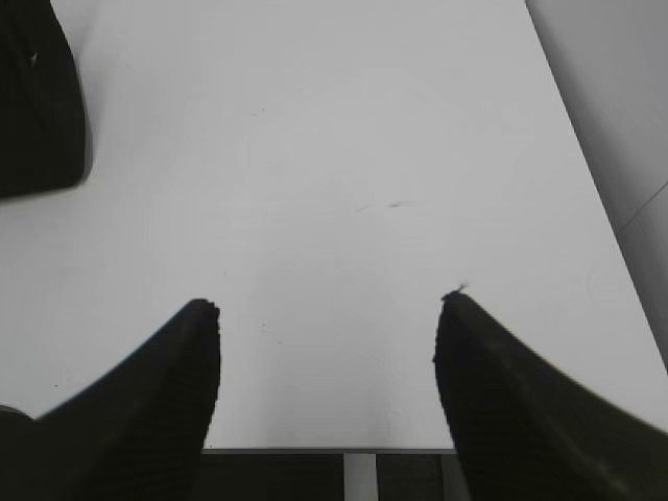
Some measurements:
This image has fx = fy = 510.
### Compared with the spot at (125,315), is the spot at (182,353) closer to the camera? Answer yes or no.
Yes.

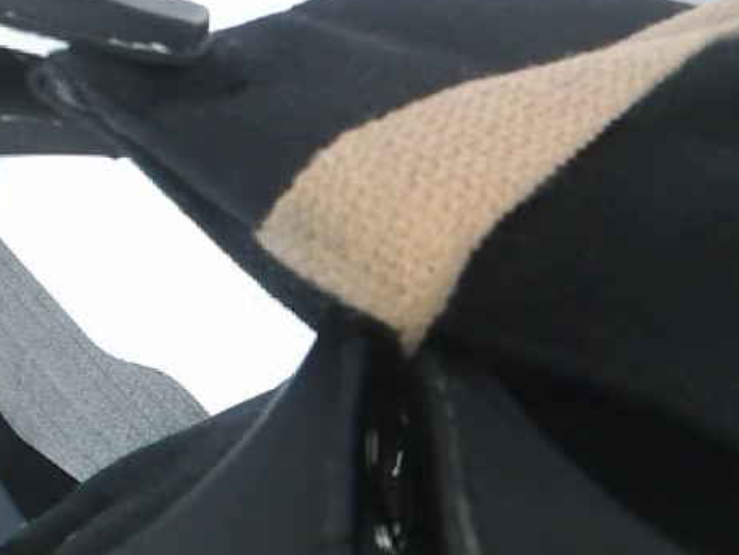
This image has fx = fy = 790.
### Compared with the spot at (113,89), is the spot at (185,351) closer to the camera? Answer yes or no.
No.

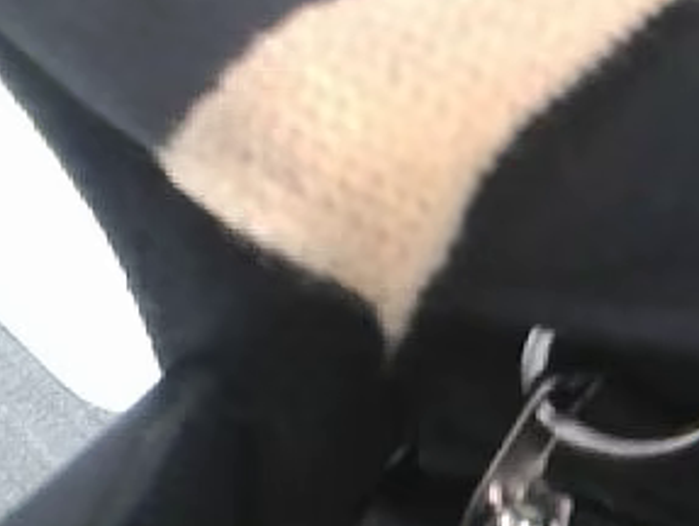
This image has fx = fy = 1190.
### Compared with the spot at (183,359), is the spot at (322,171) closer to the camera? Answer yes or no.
Yes.

